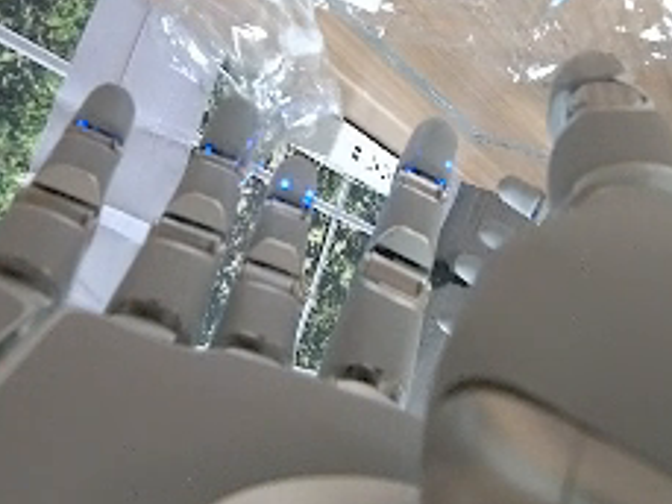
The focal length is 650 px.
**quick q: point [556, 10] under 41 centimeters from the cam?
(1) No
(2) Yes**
(2) Yes

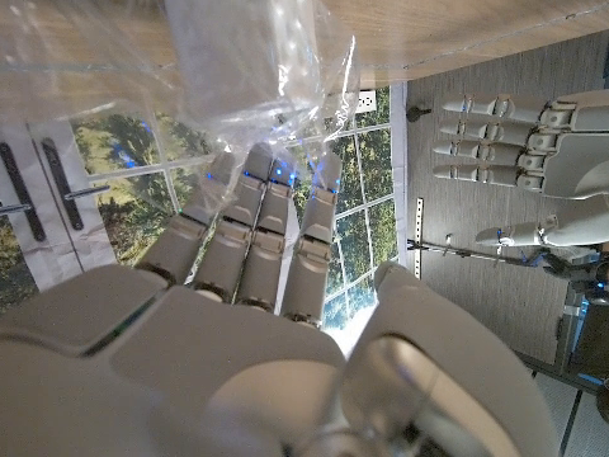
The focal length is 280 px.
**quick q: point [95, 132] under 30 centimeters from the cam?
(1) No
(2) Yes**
(1) No

